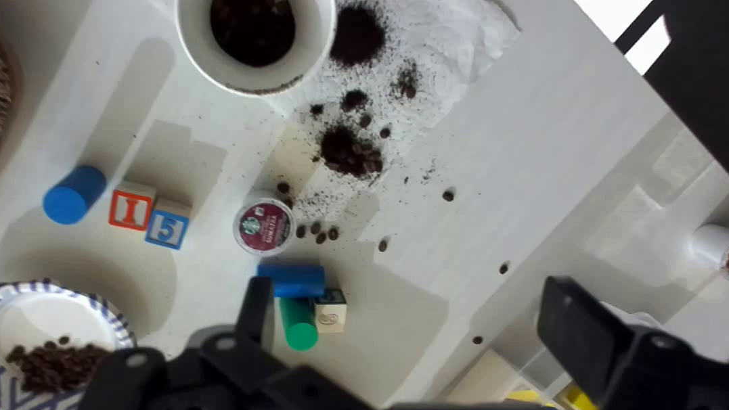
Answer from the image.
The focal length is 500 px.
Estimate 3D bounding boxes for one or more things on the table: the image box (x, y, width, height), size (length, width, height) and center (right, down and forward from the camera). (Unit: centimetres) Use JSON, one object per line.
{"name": "wooden letter block", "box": [108, 181, 48, 50], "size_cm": [3.2, 3.0, 3.1], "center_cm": [-18.5, -0.2, 38.5]}
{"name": "wooden letter block", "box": [146, 201, 46, 49], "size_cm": [3.3, 2.9, 3.1], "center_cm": [-16.0, 1.3, 39.7]}

